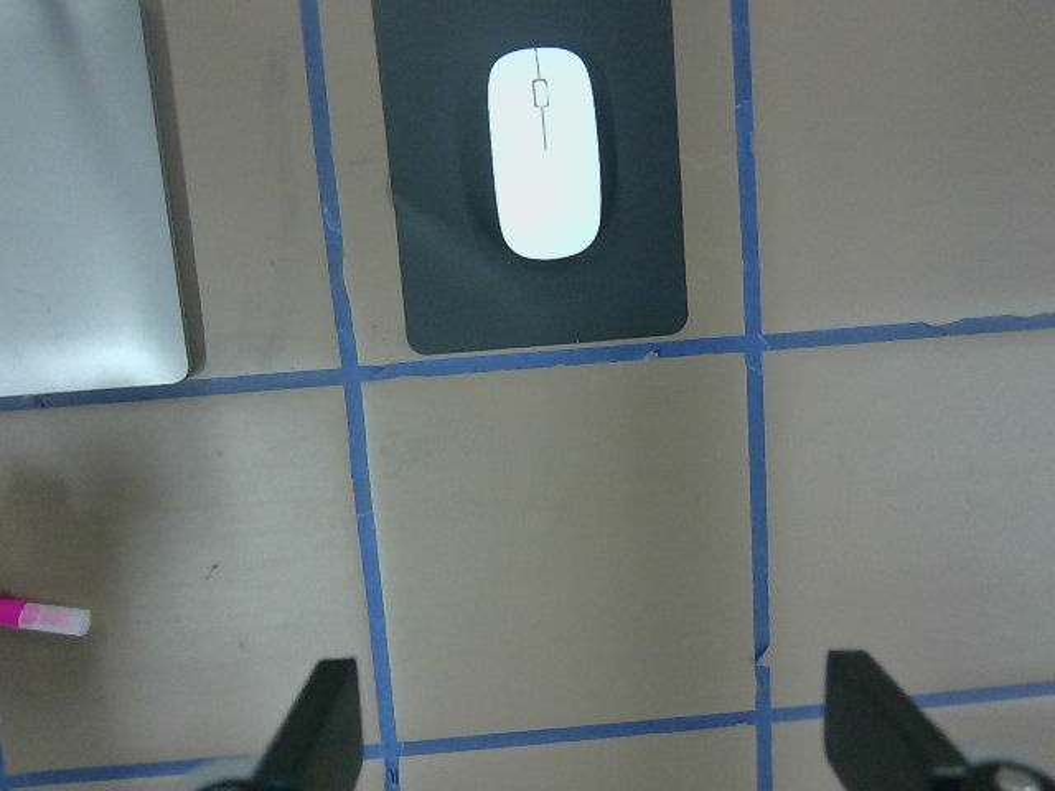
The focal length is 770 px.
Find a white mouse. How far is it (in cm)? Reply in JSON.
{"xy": [539, 91], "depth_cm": 40.3}
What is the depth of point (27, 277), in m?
0.422
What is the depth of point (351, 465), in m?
0.452
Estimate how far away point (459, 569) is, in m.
0.466
